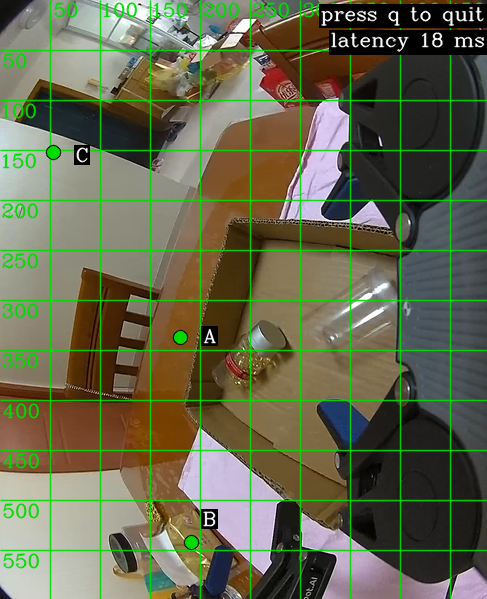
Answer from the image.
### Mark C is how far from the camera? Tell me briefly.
Mark C is at a depth of 122.3 cm.

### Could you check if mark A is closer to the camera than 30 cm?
No.

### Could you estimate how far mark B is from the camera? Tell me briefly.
Seen from the camera, mark B lies at a depth of 32.3 cm.

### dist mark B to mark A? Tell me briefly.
The Euclidean distance from mark B to mark A measures 37.1 cm.

